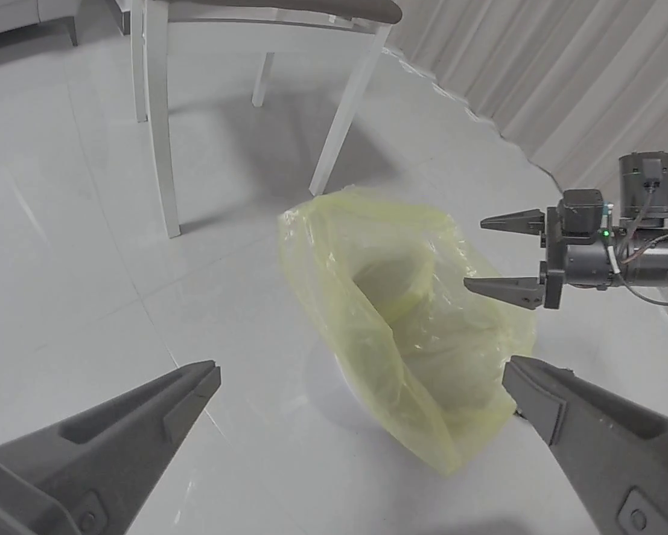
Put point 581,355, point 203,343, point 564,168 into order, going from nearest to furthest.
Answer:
1. point 203,343
2. point 581,355
3. point 564,168

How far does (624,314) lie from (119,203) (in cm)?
154.0

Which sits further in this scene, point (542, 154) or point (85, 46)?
point (542, 154)

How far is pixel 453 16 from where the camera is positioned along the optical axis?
110.1 cm

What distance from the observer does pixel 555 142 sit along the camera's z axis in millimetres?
1068

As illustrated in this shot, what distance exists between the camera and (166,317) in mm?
493

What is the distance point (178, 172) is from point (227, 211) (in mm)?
158

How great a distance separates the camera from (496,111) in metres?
1.235

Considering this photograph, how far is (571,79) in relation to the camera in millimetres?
913

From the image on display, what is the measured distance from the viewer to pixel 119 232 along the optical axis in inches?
20.84

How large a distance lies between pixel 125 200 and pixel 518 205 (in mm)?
1178

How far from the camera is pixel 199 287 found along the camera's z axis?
21.14 inches

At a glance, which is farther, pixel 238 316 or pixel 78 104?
pixel 78 104

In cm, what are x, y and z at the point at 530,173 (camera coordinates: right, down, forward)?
(85.7, -38.1, 116.1)

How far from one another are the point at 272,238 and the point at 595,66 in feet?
4.411

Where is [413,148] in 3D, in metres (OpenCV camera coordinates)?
(0.262, -0.389, 0.960)

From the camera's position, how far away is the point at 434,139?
103.7cm

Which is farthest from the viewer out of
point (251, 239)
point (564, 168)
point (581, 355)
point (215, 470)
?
point (564, 168)

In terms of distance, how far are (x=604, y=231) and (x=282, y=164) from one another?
0.683 meters

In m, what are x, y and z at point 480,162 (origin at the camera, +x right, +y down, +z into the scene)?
(0.557, -0.382, 1.058)

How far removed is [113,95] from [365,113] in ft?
2.651

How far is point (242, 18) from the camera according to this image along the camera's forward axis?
0.963 ft

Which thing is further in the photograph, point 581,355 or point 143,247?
point 581,355
